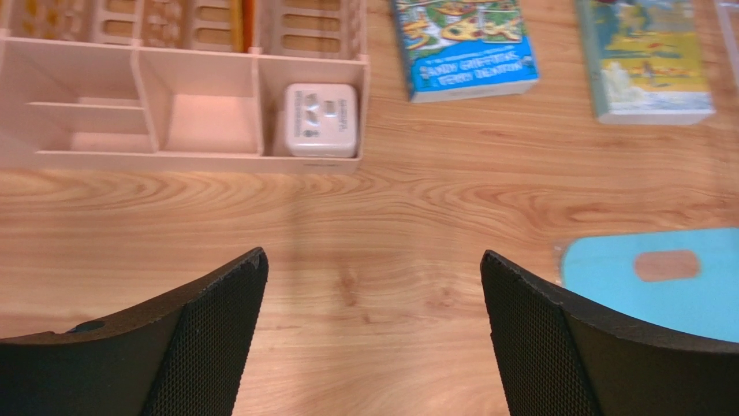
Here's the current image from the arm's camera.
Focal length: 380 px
how wide would u say the white cube is
Roughly is fine. -> 6 centimeters
